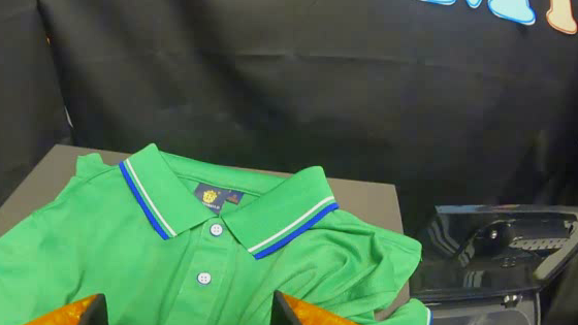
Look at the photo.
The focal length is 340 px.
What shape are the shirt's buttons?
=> The buttons are round.
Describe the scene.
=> A green polo shirt with blue and white stripes on its collar lies on a grey-brown table. Behind it hangs a dark sheet, and a dark, shiny object stands at the right. Two orange and black gripper tips show at the bottom edge.
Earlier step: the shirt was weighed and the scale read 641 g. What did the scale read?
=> 641 g
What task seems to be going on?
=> A gripper seems to be handling or folding a shirt laid out on a table.
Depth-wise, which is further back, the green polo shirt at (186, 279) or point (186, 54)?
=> point (186, 54)
